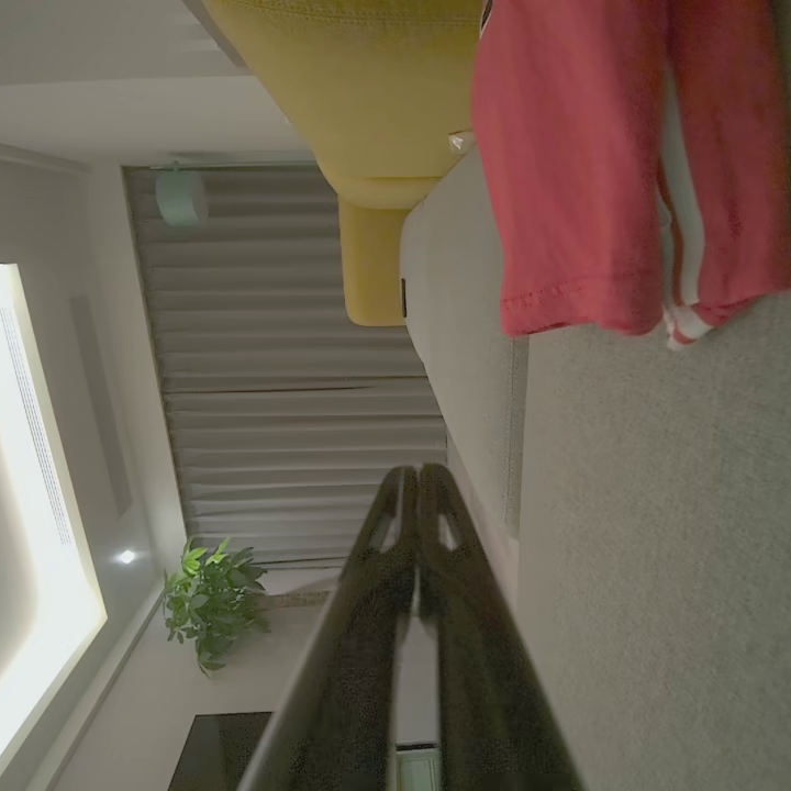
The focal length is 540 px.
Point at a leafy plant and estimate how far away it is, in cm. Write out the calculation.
Location: (214, 591)
Opposite edges: (211, 551), (220, 668)
Size in the image = √((220 - 211)² + (668 - 551)²) = 117 px
True size ≈ 77.2 cm
Depth = focal length × true size / size in the image = 540 × 77.2 / 117 = 356.3 cm
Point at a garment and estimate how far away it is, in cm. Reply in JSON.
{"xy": [628, 108], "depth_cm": 14.9}
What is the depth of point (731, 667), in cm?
17.5
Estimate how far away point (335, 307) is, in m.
3.83
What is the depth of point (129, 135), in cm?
246.3
